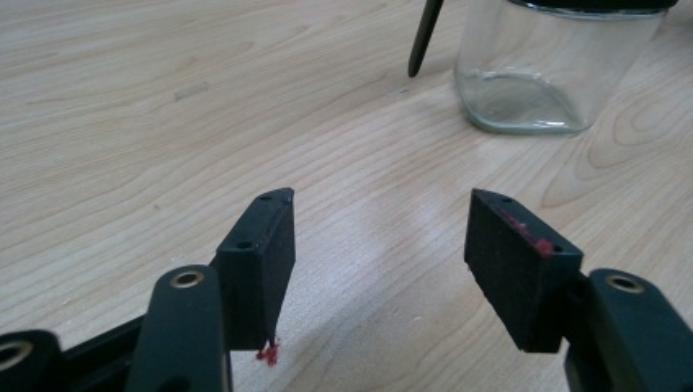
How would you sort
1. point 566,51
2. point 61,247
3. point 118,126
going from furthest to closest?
point 118,126
point 566,51
point 61,247

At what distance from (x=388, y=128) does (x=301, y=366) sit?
130 millimetres

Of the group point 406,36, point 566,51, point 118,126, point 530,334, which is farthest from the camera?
point 406,36

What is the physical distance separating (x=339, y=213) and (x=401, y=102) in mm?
94

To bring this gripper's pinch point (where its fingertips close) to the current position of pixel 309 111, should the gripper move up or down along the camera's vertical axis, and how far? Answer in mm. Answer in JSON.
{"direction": "up", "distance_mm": 56}

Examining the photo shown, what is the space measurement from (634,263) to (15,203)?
26.3 centimetres

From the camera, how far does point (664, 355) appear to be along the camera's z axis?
4.8 centimetres

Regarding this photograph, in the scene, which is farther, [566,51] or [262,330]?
[566,51]

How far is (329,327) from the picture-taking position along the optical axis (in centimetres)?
12.2

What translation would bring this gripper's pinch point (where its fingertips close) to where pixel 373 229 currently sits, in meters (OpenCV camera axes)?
(0.002, 0.007, 0.037)

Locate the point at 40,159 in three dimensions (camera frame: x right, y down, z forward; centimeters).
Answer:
(-15.1, -1.8, 17.3)

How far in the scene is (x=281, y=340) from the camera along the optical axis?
11.9 centimetres

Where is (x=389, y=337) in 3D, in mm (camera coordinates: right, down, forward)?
(15, 48, 121)

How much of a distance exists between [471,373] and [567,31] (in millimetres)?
149

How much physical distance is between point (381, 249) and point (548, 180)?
0.094 m

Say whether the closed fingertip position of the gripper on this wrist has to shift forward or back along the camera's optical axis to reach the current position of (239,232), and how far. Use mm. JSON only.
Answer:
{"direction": "back", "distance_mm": 37}

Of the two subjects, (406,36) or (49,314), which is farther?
(406,36)

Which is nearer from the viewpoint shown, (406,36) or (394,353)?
(394,353)

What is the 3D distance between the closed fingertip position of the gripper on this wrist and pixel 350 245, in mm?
35

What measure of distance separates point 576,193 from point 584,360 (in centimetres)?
13.0

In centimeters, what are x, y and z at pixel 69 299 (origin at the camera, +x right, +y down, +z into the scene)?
(-9.9, 3.7, 12.6)

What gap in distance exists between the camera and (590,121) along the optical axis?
7.54 inches

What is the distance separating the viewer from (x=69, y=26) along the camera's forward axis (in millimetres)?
268

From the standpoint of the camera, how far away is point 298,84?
0.225 metres

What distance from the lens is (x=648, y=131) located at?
0.665ft

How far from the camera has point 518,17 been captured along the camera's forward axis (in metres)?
0.156

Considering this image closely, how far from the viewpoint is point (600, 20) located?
151 millimetres
